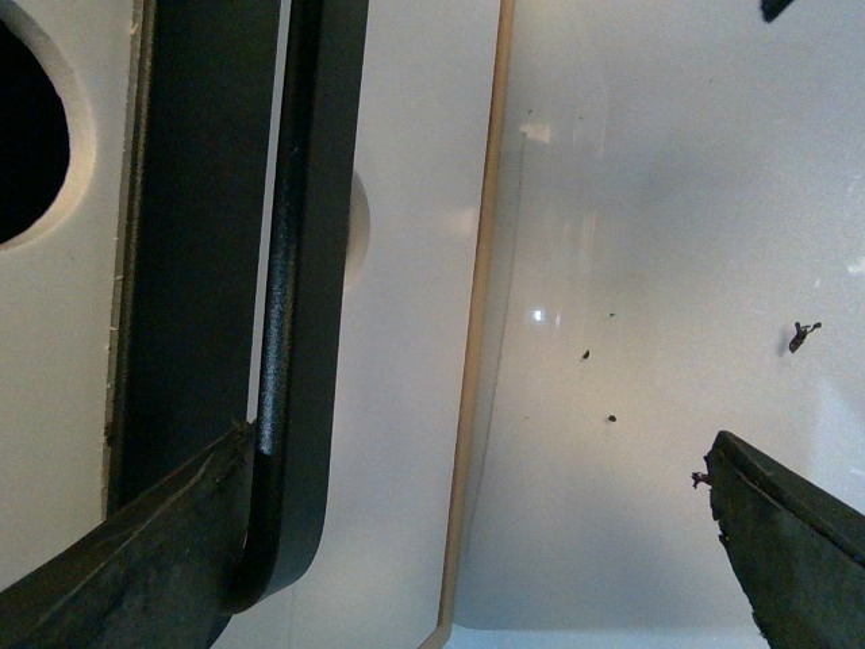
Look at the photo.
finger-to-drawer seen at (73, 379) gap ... 2.8 in
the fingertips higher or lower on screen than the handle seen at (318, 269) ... lower
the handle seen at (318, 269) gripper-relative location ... left: 1.1 in, up: 1.3 in, forward: 0.3 in
